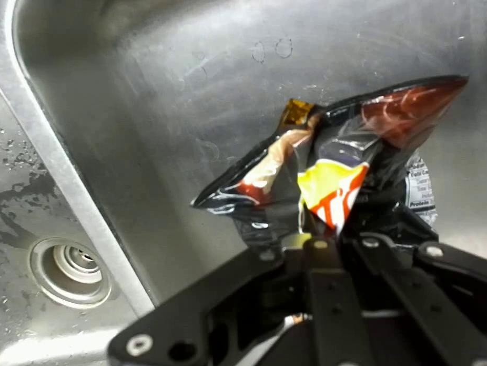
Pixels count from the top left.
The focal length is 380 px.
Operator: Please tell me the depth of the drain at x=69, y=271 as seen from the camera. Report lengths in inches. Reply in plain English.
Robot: Looking through the camera, the drain at x=69, y=271 is about 21.4 inches away.
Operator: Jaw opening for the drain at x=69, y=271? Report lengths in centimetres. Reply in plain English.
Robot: The physical width of the drain at x=69, y=271 comes out to 11.7 centimetres.
